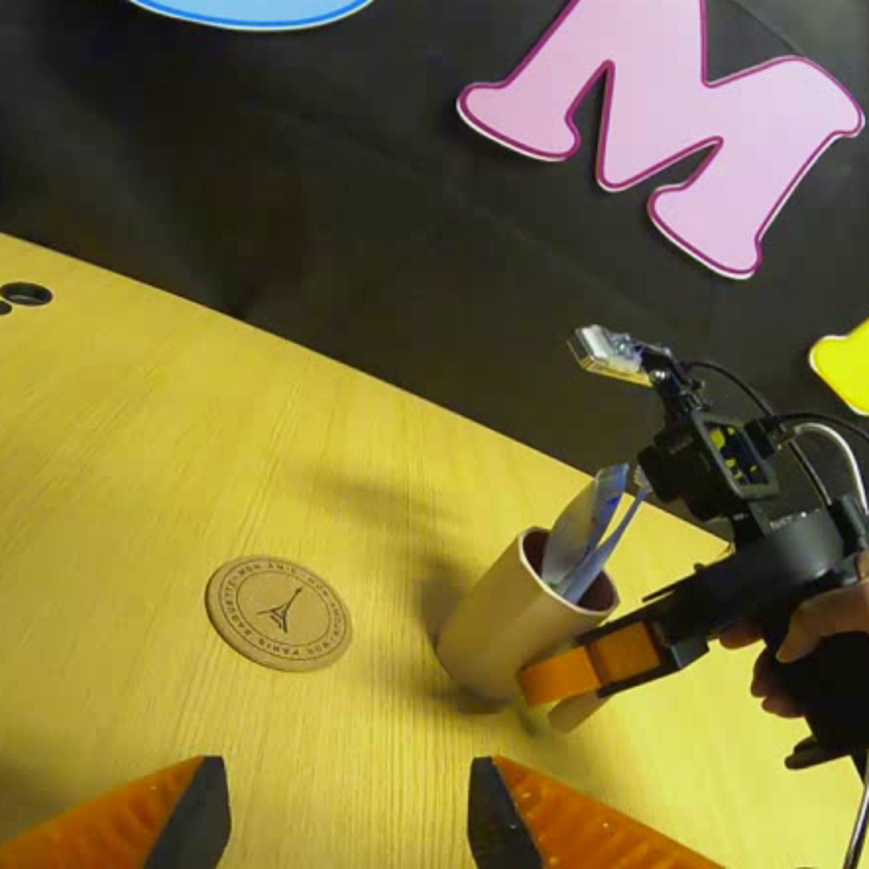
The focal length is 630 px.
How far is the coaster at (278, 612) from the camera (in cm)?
38.0
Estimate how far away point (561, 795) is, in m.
0.12
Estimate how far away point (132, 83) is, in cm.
46.0
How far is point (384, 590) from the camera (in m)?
0.42
